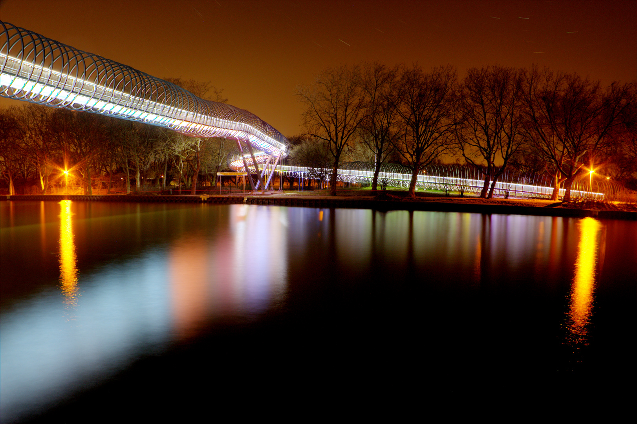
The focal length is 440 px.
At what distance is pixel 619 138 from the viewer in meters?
39.5

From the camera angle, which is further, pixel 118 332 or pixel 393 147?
pixel 393 147

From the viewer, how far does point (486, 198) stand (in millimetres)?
43344

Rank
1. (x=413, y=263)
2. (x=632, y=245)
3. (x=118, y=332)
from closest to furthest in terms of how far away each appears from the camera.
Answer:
(x=118, y=332), (x=413, y=263), (x=632, y=245)

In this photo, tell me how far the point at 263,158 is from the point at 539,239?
57.1 m

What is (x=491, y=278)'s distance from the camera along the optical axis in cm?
1102

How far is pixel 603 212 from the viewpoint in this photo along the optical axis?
32688 millimetres

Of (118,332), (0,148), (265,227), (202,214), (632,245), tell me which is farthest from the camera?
(0,148)

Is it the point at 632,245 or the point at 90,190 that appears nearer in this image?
the point at 632,245

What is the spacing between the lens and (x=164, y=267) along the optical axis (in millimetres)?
12039

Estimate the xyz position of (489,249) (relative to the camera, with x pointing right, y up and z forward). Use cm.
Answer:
(613, -133, 1593)

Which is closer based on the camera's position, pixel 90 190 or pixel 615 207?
pixel 615 207

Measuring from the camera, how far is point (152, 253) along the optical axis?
46.4 ft

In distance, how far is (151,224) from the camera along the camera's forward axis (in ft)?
76.5

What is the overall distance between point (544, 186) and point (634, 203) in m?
29.7

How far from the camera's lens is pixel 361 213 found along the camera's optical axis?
108 feet

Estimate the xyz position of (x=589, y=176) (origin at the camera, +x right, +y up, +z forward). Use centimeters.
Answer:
(3525, 458, 5769)

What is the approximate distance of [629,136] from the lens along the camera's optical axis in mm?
38688

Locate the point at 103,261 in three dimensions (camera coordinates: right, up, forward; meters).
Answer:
(-6.16, -1.42, 12.73)

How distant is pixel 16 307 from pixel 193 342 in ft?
13.5

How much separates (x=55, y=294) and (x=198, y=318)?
12.1ft

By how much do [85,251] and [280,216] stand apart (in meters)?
16.1

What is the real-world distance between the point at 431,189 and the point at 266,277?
5895 centimetres
